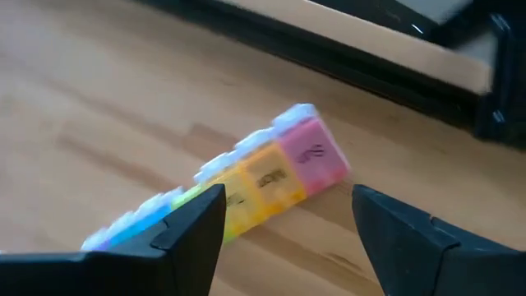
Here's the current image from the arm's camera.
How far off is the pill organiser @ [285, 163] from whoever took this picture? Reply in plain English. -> Estimated at 18 cm.
